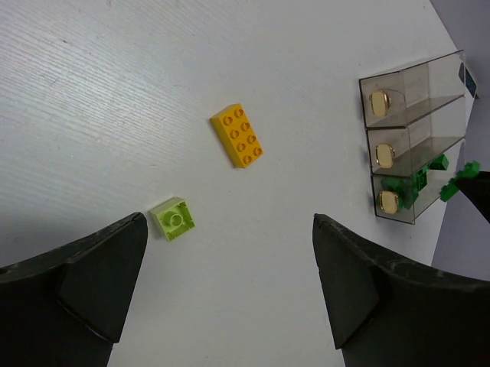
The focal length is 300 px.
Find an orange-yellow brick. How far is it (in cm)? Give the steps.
Pixel: (230, 121)
Endpoints: (224, 110), (251, 163)
Size in pixels = sqrt((251 - 224)^2 + (163 - 110)^2) = 59 px
Physical size: about 6.5 cm
Depth = focal length * physical size / size in pixels = 300 * 6.5 / 59 = 33.1 cm
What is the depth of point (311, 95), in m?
0.404
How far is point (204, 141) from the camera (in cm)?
32.0
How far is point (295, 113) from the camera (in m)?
0.390
